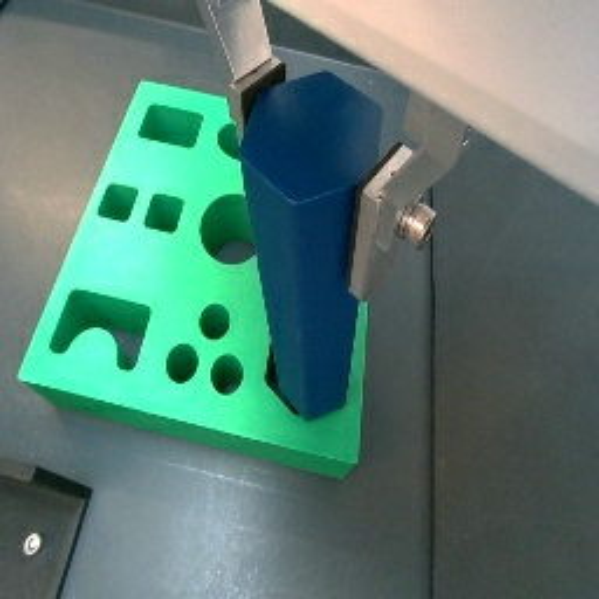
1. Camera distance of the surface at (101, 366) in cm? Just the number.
24.3
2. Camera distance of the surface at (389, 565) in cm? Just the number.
25.8
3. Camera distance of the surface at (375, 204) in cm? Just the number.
10.4
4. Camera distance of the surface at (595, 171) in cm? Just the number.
6.0
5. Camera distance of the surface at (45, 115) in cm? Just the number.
38.5
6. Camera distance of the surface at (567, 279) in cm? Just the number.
25.0
